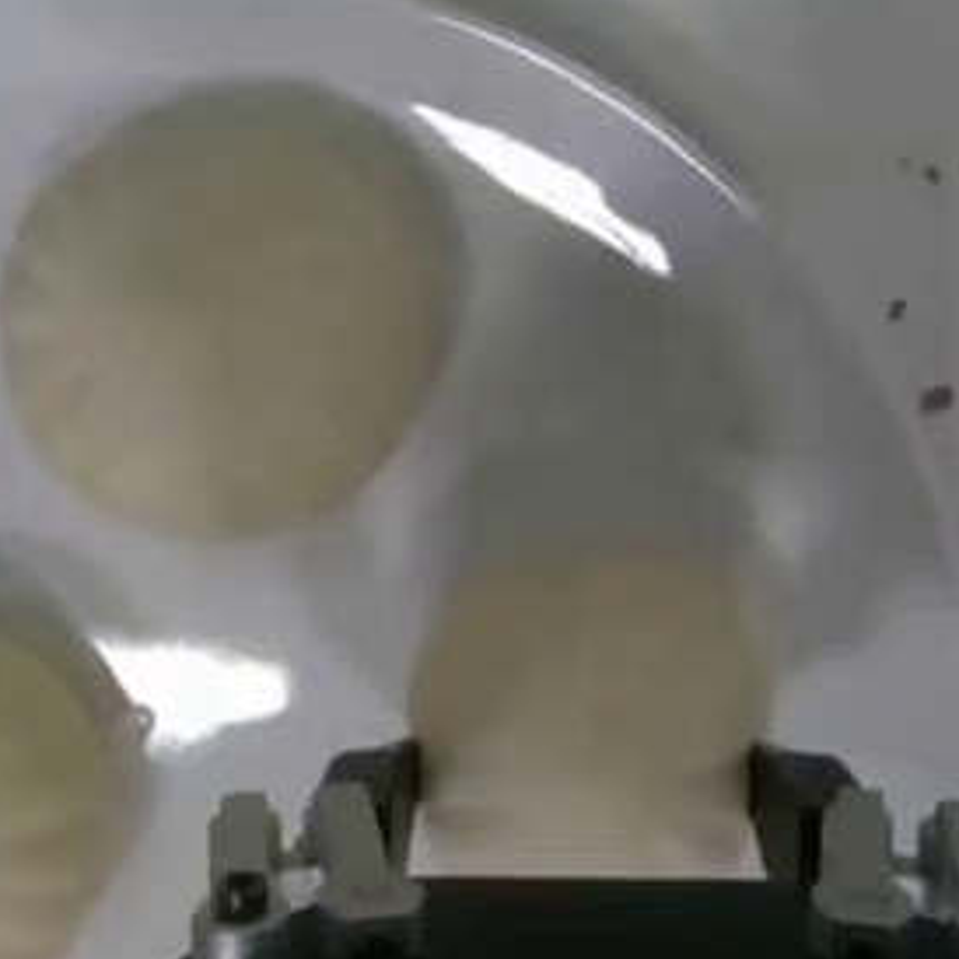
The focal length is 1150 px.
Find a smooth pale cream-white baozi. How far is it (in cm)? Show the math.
Pixel: (229, 278)
Edge pixels: (229, 85), (229, 537)
Size in pixels = 537 - 85 = 452 px
Actual size: about 8.8 cm
Distance = focal length * actual size / size in pixels = 1150 * 8.8 / 452 = 22.4 cm
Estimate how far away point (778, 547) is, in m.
0.251
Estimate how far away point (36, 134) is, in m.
0.221
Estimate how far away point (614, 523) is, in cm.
25.0
